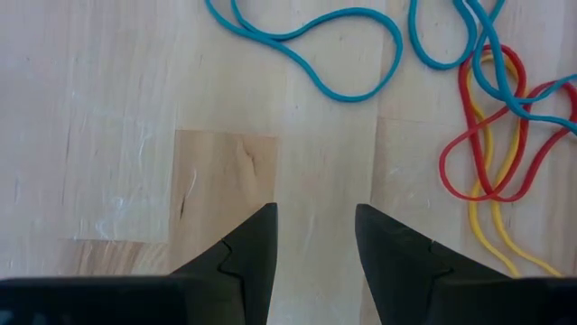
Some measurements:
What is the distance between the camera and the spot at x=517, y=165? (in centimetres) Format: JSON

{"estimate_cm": 13.8}

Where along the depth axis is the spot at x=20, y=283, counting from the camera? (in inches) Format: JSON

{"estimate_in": 1.4}

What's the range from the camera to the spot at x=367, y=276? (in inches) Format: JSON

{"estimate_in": 3.7}

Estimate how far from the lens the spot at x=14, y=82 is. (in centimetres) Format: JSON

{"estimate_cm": 11.5}

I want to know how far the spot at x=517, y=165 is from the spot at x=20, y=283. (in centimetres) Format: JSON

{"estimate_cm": 17.7}

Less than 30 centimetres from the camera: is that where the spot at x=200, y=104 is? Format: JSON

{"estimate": true}

